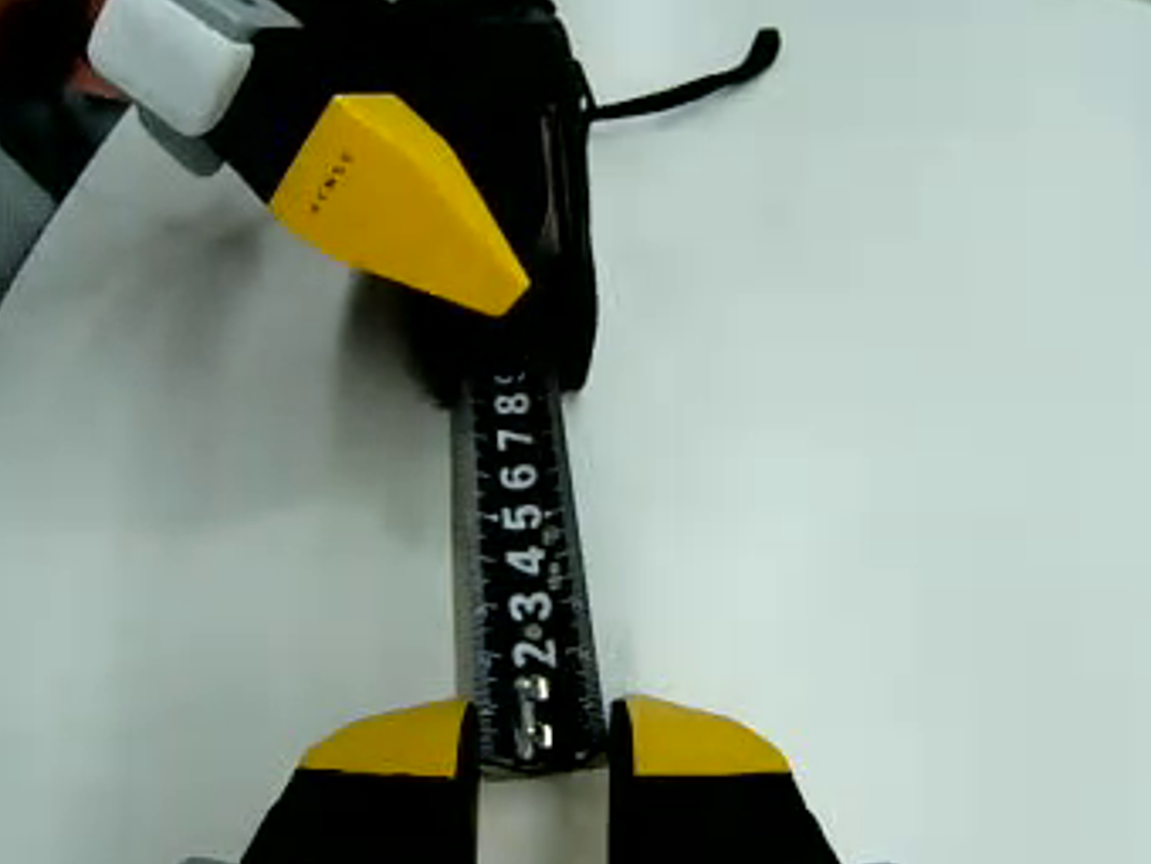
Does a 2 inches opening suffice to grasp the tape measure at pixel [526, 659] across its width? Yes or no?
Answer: Yes.
